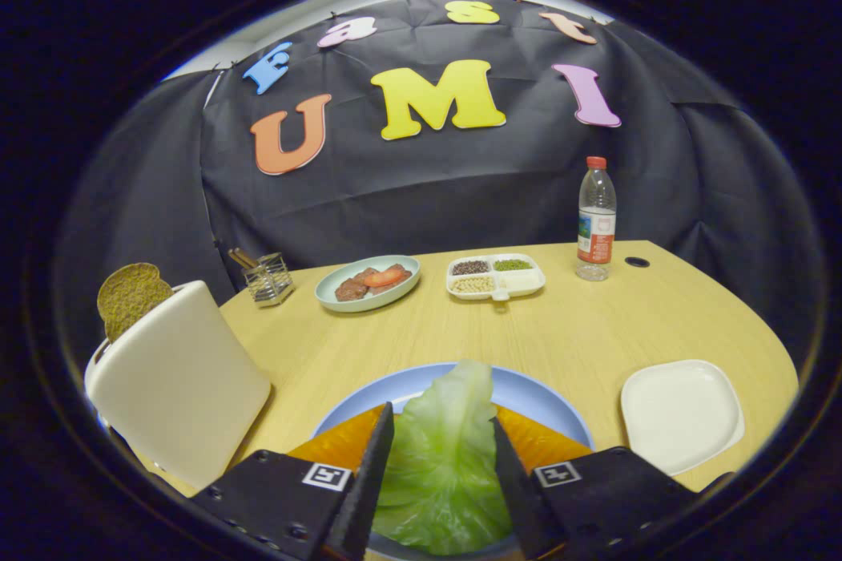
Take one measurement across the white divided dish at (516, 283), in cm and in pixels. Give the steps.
Actual span ≈ 17.0 cm
Edge pixels: (446, 277), (545, 277)
Apparent span = 545 - 446 = 99 px
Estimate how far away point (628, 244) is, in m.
0.578
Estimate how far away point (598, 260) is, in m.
0.380
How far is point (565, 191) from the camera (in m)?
0.635
